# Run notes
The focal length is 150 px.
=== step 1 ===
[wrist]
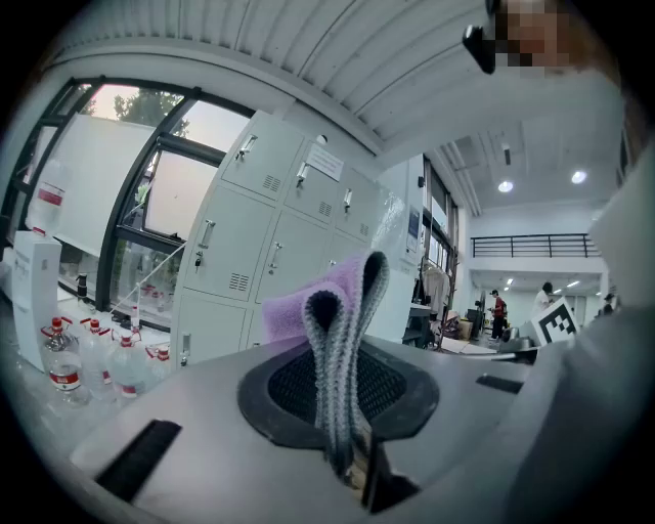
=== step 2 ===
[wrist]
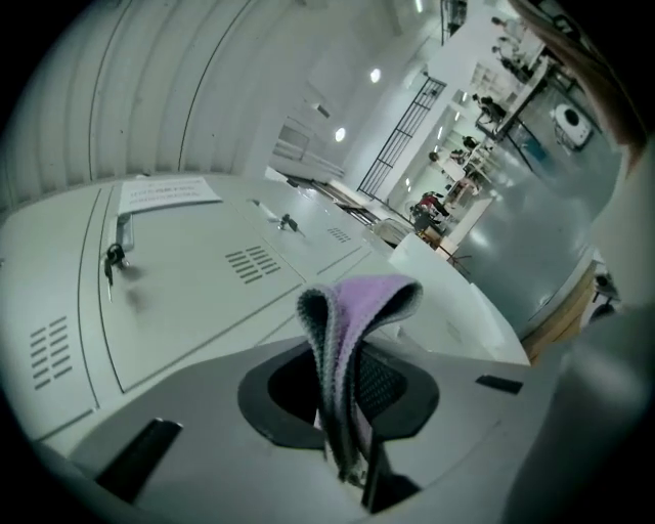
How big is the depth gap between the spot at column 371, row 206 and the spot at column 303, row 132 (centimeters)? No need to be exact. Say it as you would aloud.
one hundred seventy-five centimetres
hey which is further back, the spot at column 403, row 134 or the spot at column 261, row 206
the spot at column 403, row 134
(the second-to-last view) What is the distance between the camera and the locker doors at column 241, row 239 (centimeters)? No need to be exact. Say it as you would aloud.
fifty-six centimetres
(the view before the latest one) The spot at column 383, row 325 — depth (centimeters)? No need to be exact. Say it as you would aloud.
ninety-seven centimetres
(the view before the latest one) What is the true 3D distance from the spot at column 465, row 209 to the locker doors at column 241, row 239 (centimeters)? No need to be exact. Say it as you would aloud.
six hundred seventy-two centimetres
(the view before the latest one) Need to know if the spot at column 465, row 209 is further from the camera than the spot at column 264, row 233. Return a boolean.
true
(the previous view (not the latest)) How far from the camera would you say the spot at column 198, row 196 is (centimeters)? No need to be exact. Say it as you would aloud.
one hundred one centimetres
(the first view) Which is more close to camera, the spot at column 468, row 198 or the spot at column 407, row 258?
the spot at column 407, row 258
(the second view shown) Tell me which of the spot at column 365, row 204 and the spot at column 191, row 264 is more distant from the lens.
the spot at column 365, row 204
